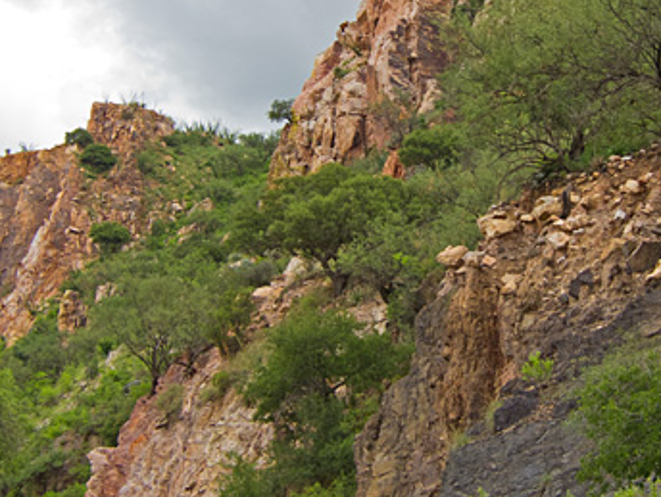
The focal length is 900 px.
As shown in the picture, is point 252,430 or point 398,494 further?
point 252,430

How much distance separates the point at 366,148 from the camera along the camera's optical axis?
65.7 m

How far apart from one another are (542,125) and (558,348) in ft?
23.7

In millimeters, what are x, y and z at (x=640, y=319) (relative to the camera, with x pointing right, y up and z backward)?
(5460, -1254, -15494)

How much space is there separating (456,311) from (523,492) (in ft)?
20.8

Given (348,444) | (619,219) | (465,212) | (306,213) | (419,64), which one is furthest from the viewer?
(419,64)

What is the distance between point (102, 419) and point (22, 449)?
21.6 meters

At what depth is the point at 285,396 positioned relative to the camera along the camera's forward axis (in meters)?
27.0

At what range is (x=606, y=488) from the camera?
33.7 feet

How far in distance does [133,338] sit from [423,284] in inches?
1028

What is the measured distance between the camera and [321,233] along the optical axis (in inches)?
1537

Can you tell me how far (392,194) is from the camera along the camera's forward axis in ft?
132

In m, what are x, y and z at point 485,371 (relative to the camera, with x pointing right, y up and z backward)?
(3.38, -2.64, -19.56)

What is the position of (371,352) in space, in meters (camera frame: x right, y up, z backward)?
(1.25, -2.96, -26.45)

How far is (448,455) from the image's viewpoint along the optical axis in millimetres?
17410

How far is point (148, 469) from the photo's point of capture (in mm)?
39698

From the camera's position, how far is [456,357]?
65.8 ft

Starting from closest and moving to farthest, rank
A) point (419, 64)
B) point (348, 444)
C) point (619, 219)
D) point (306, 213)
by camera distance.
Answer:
point (619, 219)
point (348, 444)
point (306, 213)
point (419, 64)

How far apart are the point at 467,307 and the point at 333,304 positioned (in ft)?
52.4

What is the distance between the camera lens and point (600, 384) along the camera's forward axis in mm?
10045

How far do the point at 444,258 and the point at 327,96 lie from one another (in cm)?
5175

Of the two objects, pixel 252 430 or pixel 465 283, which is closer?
pixel 465 283
